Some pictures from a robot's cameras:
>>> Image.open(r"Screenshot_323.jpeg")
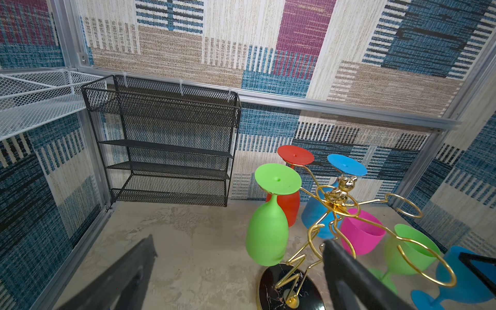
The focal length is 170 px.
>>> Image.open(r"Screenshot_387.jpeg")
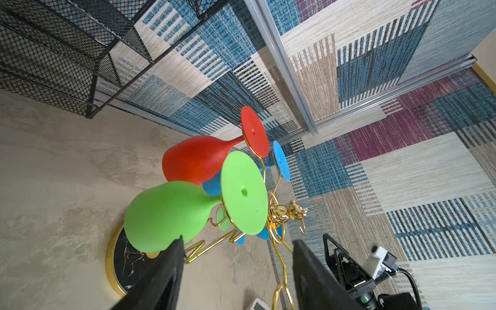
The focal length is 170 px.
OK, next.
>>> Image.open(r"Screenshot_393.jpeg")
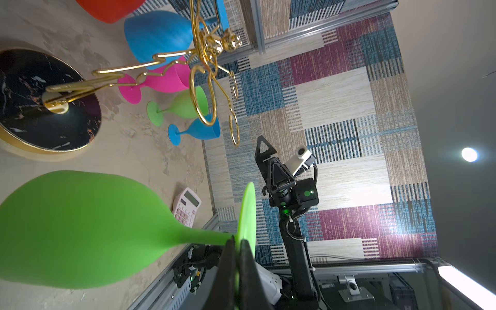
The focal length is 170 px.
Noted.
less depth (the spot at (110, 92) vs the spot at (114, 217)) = The spot at (114, 217).
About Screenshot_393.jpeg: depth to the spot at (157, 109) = 0.576 m.
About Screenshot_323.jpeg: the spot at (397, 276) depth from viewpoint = 0.504 m.
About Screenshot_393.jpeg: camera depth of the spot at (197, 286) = 0.609 m.
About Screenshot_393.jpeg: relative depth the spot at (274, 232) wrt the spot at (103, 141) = 0.487 m.
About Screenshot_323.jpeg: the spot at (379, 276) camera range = 0.493 m.
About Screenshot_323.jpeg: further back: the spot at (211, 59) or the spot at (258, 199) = The spot at (258, 199).
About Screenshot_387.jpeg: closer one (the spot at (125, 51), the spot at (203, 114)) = The spot at (125, 51).
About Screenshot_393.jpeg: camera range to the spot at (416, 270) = 0.711 m.
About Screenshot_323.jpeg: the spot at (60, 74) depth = 0.380 m.
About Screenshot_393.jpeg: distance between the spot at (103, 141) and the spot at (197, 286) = 0.542 m.
